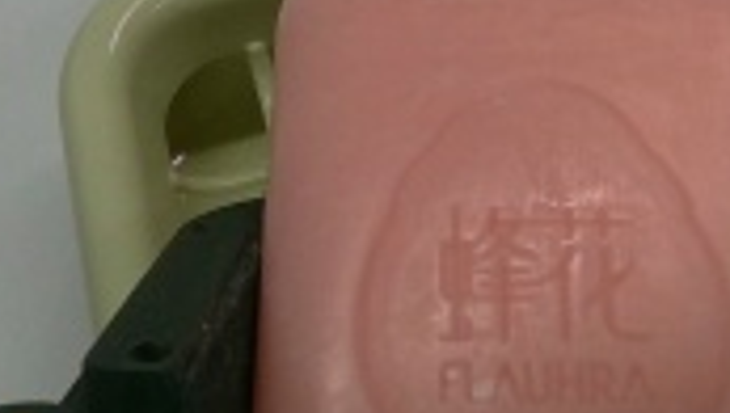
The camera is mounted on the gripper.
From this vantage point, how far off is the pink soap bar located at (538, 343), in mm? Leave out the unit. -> 66
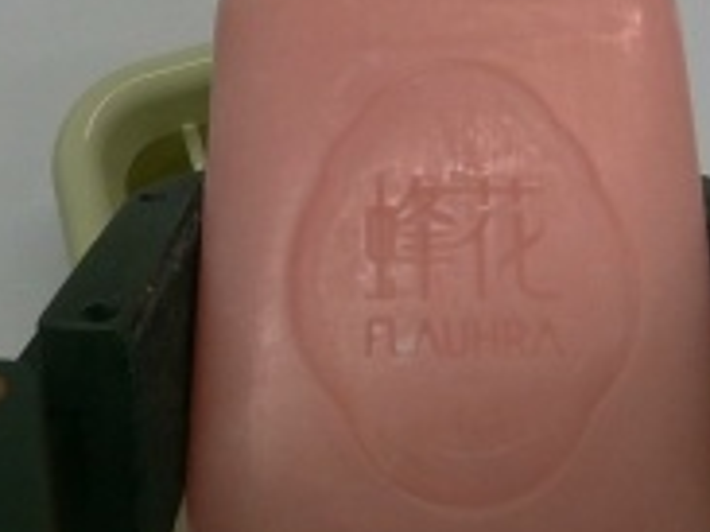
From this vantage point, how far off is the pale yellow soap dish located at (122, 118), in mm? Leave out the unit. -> 148
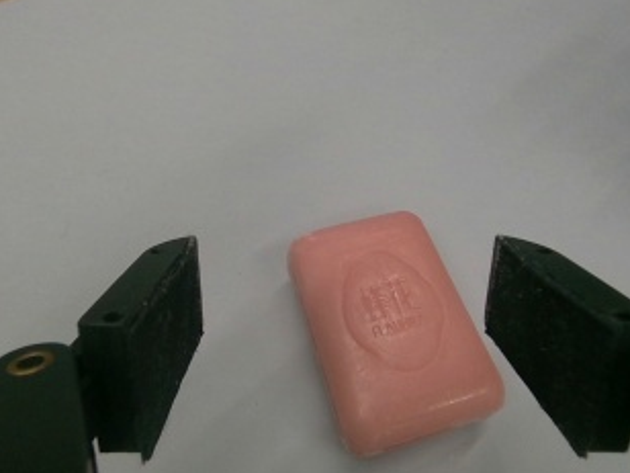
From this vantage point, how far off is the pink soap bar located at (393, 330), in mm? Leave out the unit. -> 141
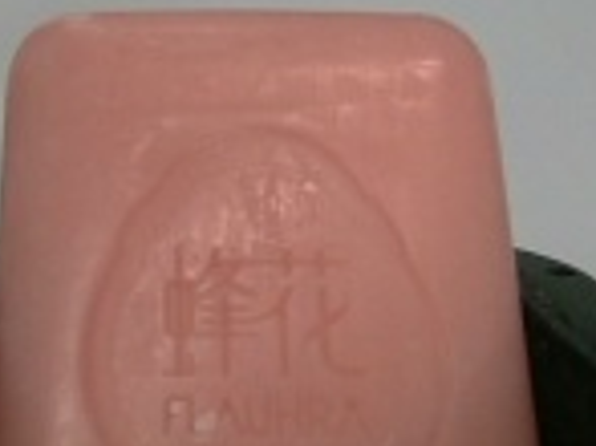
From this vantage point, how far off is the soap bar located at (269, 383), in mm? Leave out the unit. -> 68
